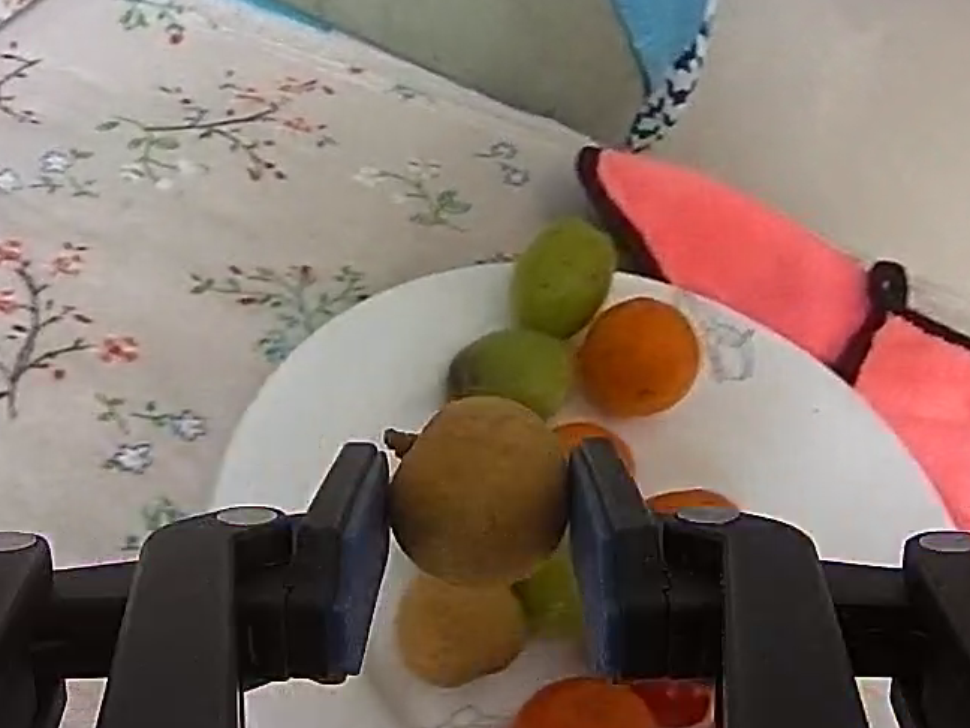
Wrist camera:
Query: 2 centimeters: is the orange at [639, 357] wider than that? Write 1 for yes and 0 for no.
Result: 1
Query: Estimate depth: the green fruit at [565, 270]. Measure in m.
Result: 0.31
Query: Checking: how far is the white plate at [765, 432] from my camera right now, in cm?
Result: 32
